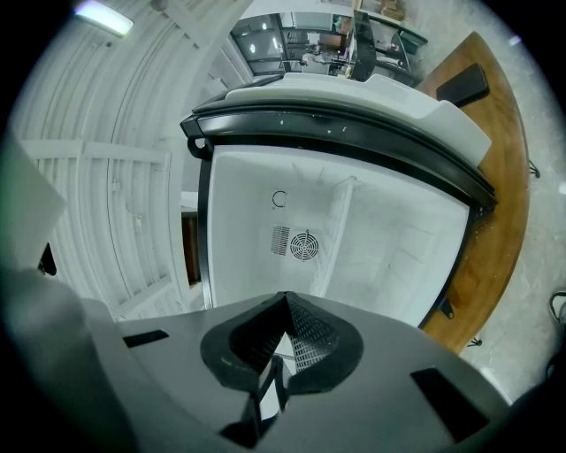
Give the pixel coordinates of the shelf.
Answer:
(340, 221)

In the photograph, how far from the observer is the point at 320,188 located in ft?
1.09

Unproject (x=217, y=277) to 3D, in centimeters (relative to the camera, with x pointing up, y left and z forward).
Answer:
(-9.2, 11.8, 21.4)

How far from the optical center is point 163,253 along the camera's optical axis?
4.599 feet

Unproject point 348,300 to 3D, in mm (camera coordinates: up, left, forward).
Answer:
(-249, -214, 386)

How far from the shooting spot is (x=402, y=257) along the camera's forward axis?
0.26 meters

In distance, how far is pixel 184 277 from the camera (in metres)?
1.62

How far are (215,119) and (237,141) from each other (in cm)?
4.1

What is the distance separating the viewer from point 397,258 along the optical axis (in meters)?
0.28

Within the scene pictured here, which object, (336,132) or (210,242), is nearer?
(336,132)

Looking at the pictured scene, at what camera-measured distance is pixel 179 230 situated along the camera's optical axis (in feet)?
4.93

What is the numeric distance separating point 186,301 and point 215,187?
2.41 meters

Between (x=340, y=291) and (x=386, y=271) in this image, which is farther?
(x=340, y=291)

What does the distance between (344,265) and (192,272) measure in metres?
2.35

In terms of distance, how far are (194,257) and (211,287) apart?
2176mm

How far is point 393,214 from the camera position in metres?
0.31

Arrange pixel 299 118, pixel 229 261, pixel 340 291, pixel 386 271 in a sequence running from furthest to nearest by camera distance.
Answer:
1. pixel 340 291
2. pixel 386 271
3. pixel 229 261
4. pixel 299 118

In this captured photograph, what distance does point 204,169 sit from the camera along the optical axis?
164 millimetres
